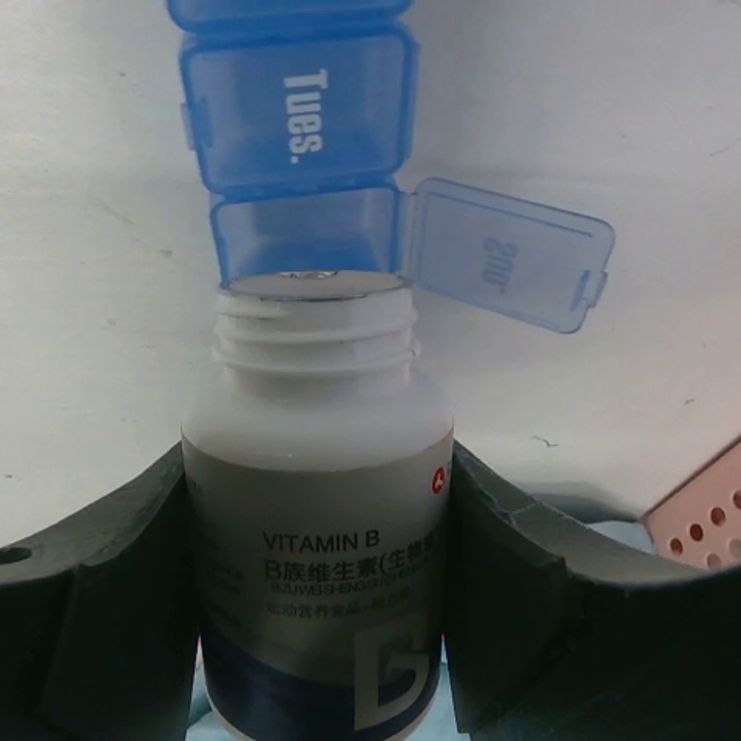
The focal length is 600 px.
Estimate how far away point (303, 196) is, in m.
0.114
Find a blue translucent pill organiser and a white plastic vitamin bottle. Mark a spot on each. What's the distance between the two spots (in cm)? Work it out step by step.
Blue translucent pill organiser: pixel (297, 85), depth ≈ 9.9 cm
White plastic vitamin bottle: pixel (318, 440), depth ≈ 9.4 cm
Offset across the image ≈ 5.8 cm
Depth offset = 9.9 - 9.4 = 0.5 cm
Straight-line distance = sqrt(offset across the image^2 + depth offset^2) = sqrt(5.8^2 + 0.5^2) = 5.8 cm
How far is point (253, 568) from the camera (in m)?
0.100
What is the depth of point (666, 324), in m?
0.200
